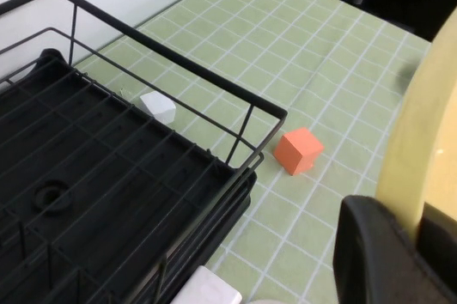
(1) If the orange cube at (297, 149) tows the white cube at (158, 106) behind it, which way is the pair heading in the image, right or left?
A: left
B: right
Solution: B: right
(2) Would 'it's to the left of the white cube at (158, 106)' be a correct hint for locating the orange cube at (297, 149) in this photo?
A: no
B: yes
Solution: A: no
